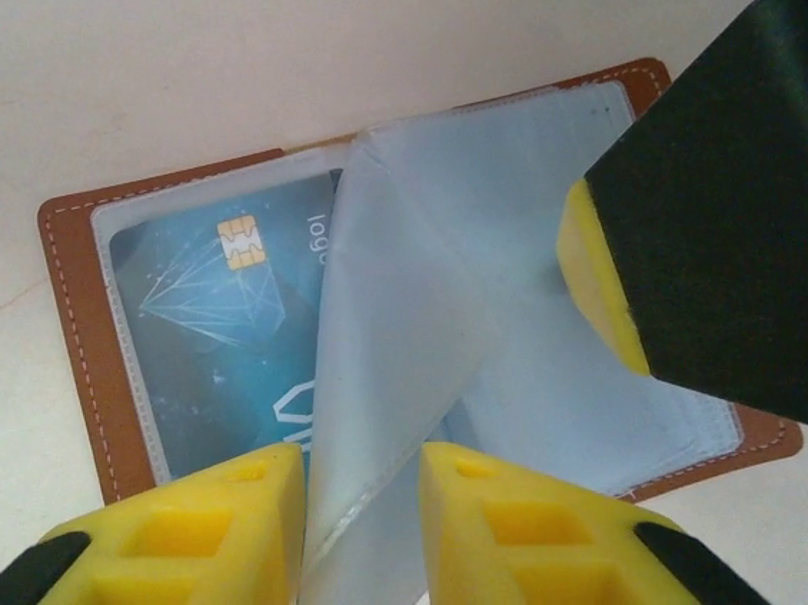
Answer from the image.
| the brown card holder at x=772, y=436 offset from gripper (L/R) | 10.5 cm right. |
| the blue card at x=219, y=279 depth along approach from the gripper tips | 5.0 cm. |
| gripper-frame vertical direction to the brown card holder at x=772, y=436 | Down. |
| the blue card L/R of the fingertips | Left. |
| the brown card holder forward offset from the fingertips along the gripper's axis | 4.0 cm. |
